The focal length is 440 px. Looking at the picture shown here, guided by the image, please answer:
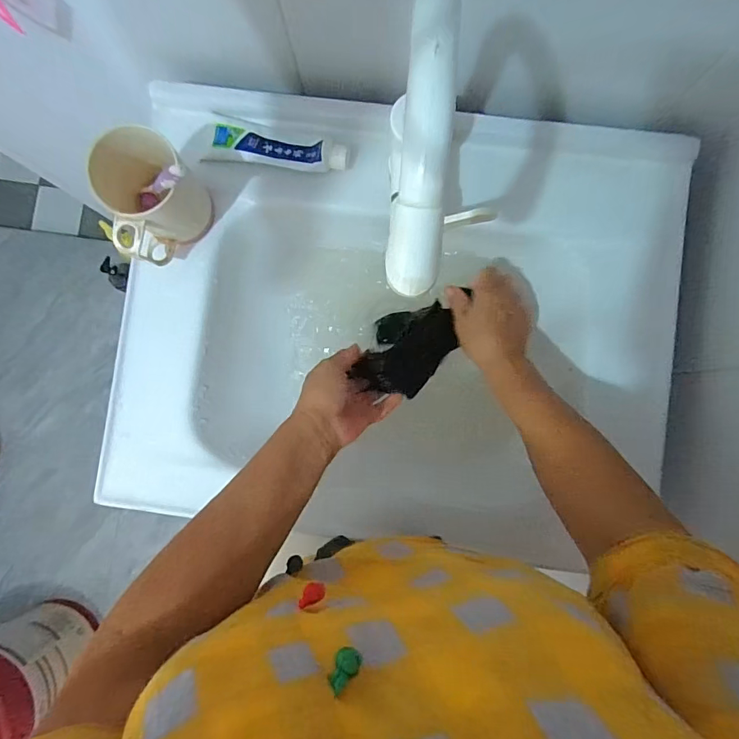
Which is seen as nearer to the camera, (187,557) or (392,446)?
(187,557)

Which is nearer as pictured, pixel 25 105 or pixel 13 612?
pixel 25 105

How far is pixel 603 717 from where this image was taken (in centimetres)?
17.8

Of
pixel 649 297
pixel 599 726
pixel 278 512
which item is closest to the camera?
pixel 599 726

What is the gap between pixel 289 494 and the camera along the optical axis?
35.8cm

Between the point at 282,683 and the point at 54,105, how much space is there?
1.022m

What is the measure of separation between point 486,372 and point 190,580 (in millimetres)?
319

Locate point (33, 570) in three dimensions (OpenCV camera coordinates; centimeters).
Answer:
(-96.0, 57.3, 126.5)

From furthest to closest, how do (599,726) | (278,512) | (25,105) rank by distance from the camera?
1. (25,105)
2. (278,512)
3. (599,726)

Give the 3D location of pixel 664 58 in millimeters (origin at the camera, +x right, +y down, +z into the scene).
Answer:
(279, -295, 419)

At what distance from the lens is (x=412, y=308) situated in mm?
579

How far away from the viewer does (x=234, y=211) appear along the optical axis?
0.512 m

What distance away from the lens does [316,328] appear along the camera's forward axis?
1.907 ft

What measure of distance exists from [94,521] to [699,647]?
1.532m

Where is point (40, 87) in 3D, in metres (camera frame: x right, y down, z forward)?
(-0.577, -0.494, 0.777)

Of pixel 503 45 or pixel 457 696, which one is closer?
pixel 457 696

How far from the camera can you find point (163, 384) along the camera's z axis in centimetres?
51.9

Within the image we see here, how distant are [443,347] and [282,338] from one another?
209 mm

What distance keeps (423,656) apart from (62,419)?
1431 millimetres

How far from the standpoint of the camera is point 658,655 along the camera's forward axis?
23.2 centimetres

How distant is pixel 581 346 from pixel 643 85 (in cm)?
26.7

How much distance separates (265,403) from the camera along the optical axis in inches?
22.17

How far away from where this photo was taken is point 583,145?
47.3cm
